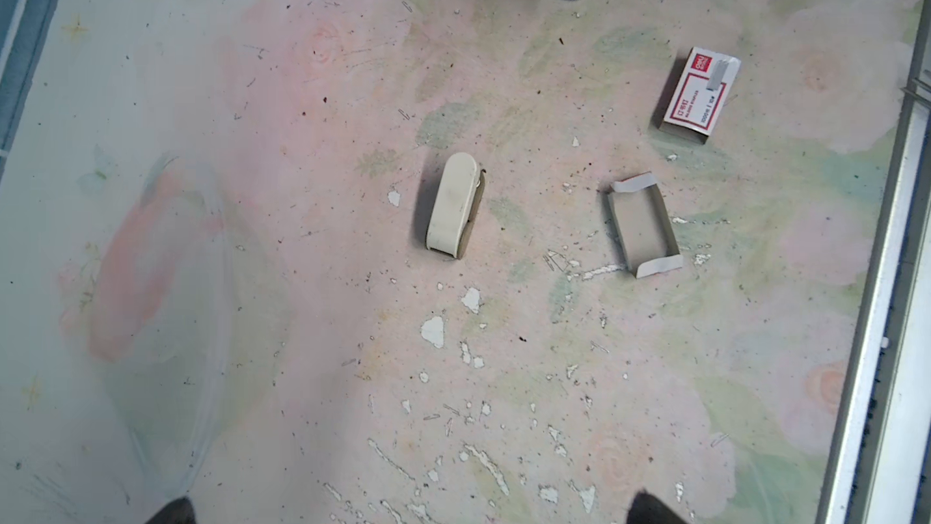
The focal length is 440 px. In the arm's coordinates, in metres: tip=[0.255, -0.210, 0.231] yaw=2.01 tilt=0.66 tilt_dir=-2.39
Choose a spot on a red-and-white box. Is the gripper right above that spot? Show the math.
Red-and-white box: pixel (693, 97)
Spot straight below the gripper: (476, 389)
Error right in the image: about 0.149 m
Error up in the image: about 0.179 m
Image right, in the arm's axes = (cos(yaw), sin(yaw)) = (cos(2.01), sin(2.01)) = (-0.425, 0.905)
Image up, in the arm's axes = (-sin(yaw), cos(yaw)) = (-0.905, -0.425)
Move = error right * image right + error up * image up = 0.149 * (-0.425, 0.905) + 0.179 * (-0.905, -0.425) = (-0.225, 0.059) m
New position = tip + move = (0.255, -0.210) + (-0.225, 0.059) = (0.030, -0.151) m
Length of the move = sqrt((-0.225)^2 + 0.059^2) = 0.233 m
Lined up (within 0.02 m)? 0.233 >= 0.02, so no
